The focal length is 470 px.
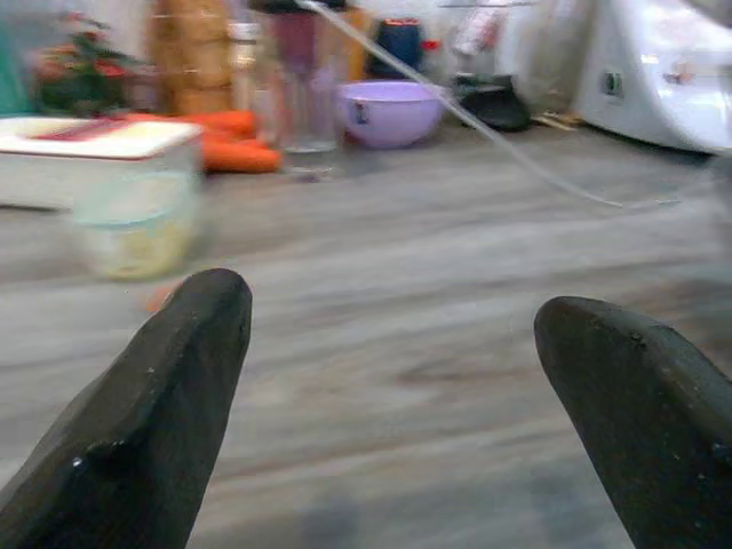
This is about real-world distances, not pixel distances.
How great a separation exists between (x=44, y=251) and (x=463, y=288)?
28.2 cm

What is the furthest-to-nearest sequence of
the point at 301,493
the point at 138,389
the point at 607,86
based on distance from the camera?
1. the point at 607,86
2. the point at 301,493
3. the point at 138,389

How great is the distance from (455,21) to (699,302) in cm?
54.4

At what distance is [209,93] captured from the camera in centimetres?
58.3

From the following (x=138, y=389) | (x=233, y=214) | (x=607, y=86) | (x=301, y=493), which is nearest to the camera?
(x=138, y=389)

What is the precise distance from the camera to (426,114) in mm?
537

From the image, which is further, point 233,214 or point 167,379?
point 233,214

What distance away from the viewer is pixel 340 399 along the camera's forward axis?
19.5 centimetres

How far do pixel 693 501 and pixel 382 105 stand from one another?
0.51 metres

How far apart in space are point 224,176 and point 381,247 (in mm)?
207

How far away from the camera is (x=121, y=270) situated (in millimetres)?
284

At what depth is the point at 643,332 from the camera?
0.243 ft

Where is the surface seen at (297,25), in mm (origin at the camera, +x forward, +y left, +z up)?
(369, 58, 196)

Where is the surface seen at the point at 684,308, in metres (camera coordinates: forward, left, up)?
(0.248, -0.167, -0.019)

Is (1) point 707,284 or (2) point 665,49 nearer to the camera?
(1) point 707,284

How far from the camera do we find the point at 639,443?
71 mm

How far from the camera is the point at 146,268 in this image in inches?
11.19

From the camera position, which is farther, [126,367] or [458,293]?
[458,293]

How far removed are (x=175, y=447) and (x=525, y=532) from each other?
124mm

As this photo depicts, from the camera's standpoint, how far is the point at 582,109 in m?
0.66

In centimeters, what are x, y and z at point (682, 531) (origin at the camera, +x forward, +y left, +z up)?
(6.3, -4.2, -3.5)

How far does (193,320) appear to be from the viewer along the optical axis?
0.07 metres

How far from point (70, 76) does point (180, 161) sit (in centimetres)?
24.5
